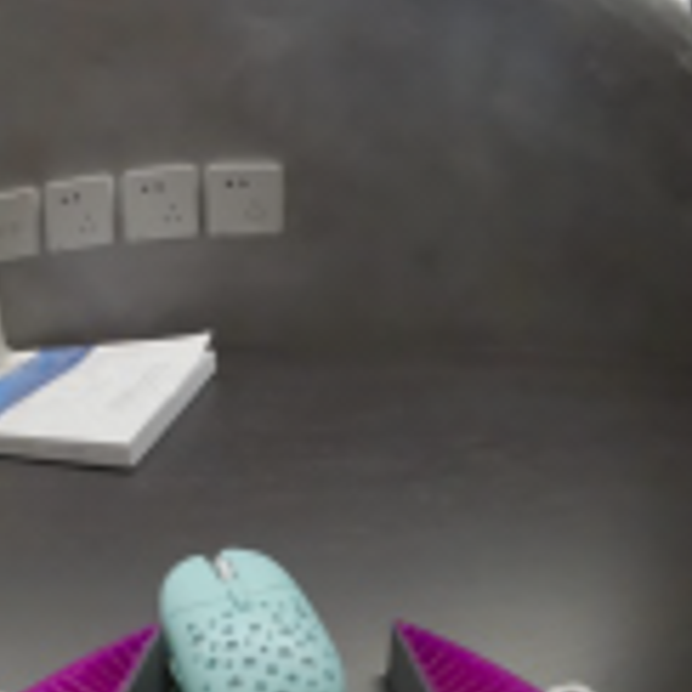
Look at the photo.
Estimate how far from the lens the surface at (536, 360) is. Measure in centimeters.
64.3 centimeters.
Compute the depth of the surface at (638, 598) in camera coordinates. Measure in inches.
Approximately 8.1 inches.
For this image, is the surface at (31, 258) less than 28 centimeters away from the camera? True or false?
false
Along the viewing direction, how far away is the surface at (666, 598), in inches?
About 8.0 inches from the camera.
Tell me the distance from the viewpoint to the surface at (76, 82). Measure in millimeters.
Roughly 494 millimeters.
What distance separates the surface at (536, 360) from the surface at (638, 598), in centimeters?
approx 46.0 centimeters
